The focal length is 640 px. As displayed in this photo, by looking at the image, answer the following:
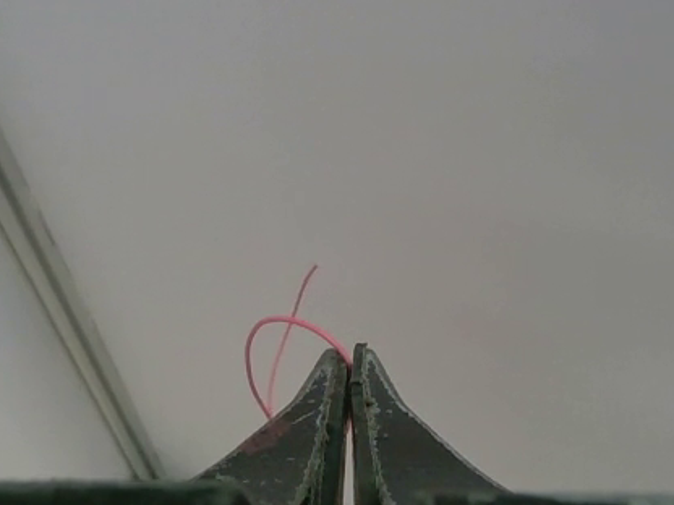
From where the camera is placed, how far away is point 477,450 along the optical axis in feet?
1.403

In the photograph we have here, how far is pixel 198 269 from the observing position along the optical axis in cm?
50.3

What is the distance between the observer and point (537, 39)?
0.267m

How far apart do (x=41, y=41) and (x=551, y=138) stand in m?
0.360

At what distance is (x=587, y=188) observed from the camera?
287 mm

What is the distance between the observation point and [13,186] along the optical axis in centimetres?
56.9

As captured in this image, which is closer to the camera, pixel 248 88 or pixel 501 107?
pixel 501 107

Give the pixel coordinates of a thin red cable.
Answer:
(274, 342)

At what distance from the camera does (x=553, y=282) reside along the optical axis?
322 millimetres

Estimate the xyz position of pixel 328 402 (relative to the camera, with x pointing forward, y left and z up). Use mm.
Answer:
(105, 1, -25)

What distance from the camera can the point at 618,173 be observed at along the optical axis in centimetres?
27.6

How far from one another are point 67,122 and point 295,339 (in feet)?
0.781

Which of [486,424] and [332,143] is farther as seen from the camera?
[486,424]

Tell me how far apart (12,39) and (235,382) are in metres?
0.326

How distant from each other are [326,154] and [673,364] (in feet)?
0.705

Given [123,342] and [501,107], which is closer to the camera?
[501,107]

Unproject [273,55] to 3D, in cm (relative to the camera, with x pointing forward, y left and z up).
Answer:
(34.9, 3.4, 10.6)

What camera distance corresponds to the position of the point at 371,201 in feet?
1.192
